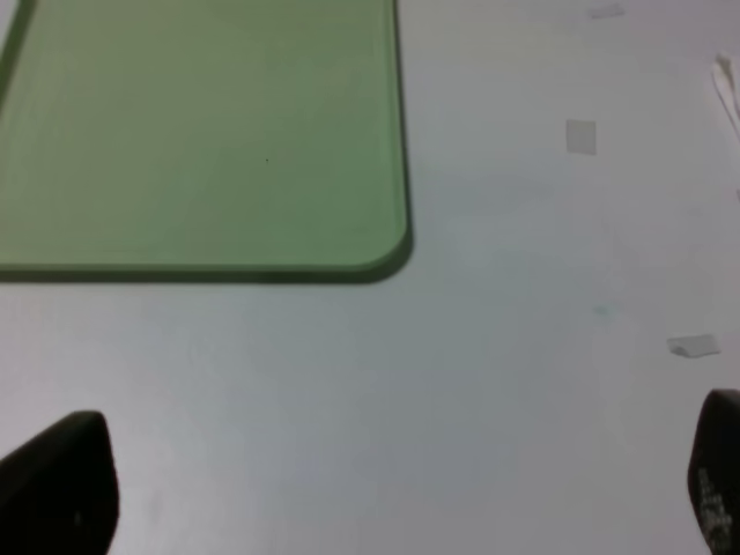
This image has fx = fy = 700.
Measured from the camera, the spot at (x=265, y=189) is 0.428 metres away.
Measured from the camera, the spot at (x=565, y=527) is 0.337 metres away.
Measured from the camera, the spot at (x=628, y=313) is 0.399 metres away.
